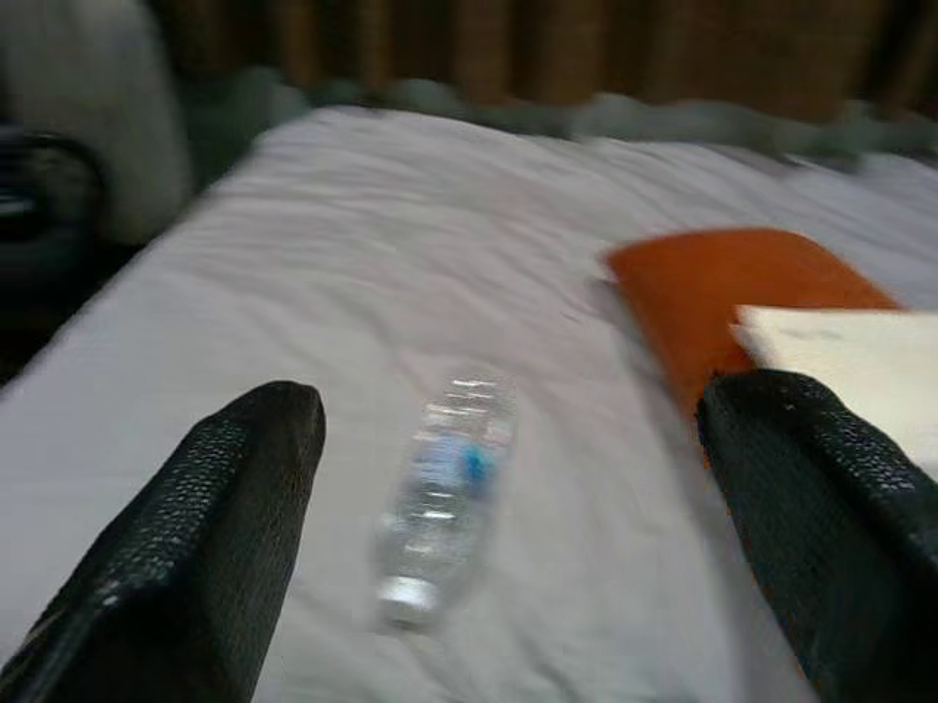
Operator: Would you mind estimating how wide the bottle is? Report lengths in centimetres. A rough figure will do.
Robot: Just about 6 cm.
